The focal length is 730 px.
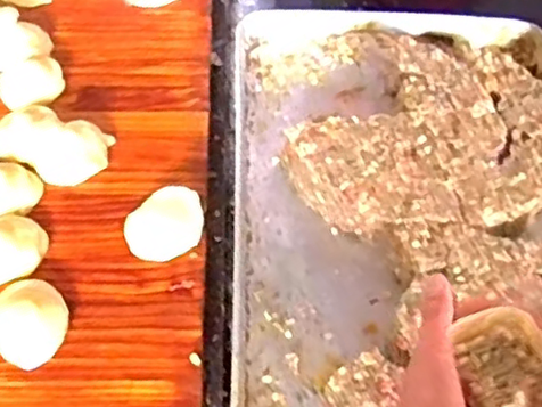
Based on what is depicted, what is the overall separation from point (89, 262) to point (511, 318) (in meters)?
0.433

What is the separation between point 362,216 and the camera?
800mm

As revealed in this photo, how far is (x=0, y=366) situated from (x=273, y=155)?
388 mm

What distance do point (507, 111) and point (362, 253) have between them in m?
0.252

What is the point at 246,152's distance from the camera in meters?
0.884

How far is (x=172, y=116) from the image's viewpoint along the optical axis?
885mm

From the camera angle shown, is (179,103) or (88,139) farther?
(179,103)

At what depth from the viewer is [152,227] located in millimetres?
766

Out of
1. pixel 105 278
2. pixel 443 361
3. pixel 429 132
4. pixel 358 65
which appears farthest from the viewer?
pixel 358 65

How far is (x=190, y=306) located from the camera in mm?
738

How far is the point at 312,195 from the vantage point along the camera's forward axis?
2.733 ft

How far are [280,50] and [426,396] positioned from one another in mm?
620

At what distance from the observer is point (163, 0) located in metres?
0.984

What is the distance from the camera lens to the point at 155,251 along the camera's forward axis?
30.12 inches

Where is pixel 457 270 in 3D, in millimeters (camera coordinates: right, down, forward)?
(189, 68, 761)

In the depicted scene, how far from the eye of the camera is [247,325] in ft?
2.469

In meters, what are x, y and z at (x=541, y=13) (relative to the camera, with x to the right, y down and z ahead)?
(0.419, -0.297, 1.165)

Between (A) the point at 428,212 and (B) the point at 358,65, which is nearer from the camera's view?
(A) the point at 428,212

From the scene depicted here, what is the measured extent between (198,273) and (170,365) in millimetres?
102

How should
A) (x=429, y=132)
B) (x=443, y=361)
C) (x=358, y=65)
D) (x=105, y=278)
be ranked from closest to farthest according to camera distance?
1. (x=443, y=361)
2. (x=105, y=278)
3. (x=429, y=132)
4. (x=358, y=65)

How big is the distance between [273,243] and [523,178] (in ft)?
0.935

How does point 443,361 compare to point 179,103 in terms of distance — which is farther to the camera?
point 179,103

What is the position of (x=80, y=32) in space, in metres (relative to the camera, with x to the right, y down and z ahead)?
(-0.251, -0.225, 0.945)
